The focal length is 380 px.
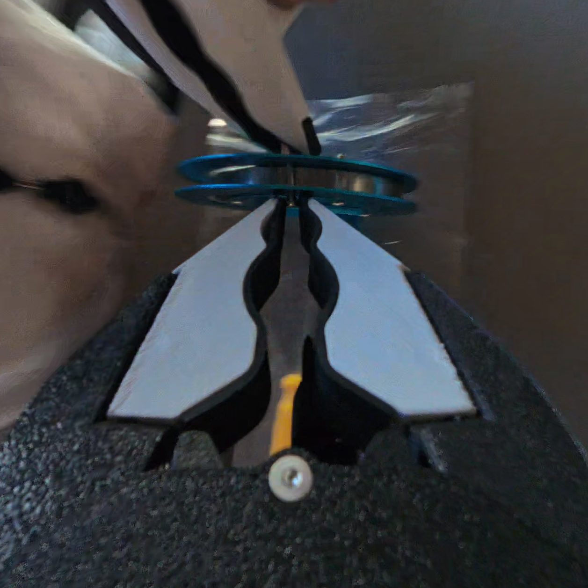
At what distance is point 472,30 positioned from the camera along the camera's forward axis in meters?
0.22

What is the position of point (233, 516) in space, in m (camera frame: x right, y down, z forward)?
(-0.008, 0.027, 0.053)

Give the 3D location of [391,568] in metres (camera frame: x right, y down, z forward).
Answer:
(0.011, 0.031, 0.049)

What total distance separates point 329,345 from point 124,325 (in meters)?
0.04

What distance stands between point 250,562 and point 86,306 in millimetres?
321

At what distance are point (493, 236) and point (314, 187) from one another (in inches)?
5.37

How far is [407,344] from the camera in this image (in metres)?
0.08

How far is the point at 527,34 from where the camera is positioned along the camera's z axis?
0.21 m

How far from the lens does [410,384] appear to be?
0.234 ft

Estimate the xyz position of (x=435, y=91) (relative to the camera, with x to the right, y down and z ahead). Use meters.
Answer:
(0.091, -0.131, 0.224)

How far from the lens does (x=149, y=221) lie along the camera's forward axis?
0.938ft

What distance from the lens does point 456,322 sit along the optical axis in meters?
0.08

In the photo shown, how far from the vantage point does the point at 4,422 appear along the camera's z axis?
328mm

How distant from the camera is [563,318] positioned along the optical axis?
0.21m

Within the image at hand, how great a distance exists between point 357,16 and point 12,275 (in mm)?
300

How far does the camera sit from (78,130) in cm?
27.3
